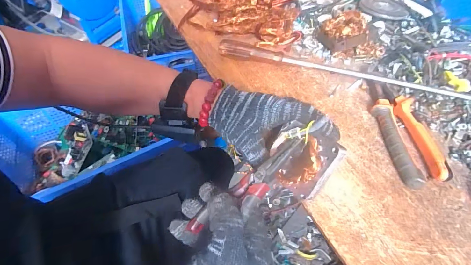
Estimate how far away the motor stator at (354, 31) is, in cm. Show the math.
Edge pixels: (316, 35), (378, 35)
True size across the view ≈ 10.4 cm
Size in the image = 378 - 316 = 62 px
Focal length ≈ 250 px
Distance = focal length · true size / size in the image = 250 · 10.4 / 62 = 41.9 cm
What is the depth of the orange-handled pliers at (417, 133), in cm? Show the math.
Edge pixels: (366, 81), (423, 186)
True size across the view ≈ 17.0 cm
Size in the image = √((423 - 366)² + (186 - 81)²) = 119 px
Distance = focal length · true size / size in the image = 250 · 17.0 / 119 = 35.7 cm
